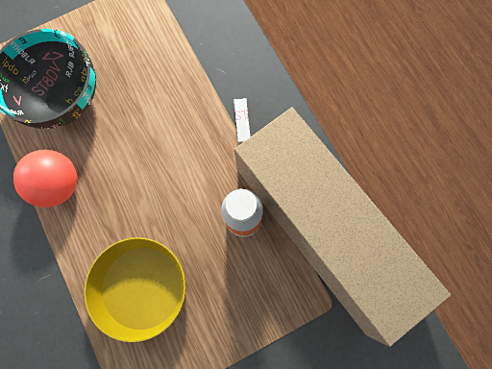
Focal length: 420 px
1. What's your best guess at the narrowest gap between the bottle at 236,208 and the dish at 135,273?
2.6 in
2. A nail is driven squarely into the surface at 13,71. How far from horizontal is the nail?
20°
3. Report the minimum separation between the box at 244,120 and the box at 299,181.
0.7 in
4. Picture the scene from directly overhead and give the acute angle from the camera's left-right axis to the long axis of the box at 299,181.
53°
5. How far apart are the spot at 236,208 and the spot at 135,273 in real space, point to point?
6.5 in
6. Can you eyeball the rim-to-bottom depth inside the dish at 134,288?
1.2 in
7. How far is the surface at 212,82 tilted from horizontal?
5°
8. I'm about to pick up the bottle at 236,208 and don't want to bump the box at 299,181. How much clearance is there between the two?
0.3 in
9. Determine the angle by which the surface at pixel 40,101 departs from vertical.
56°
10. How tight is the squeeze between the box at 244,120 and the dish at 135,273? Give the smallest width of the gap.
5.9 in
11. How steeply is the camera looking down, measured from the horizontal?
77°
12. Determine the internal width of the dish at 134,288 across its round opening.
4.2 in
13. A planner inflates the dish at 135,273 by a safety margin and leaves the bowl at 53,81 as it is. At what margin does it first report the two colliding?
6.0 in
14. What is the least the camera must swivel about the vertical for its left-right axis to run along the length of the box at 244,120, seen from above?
84°
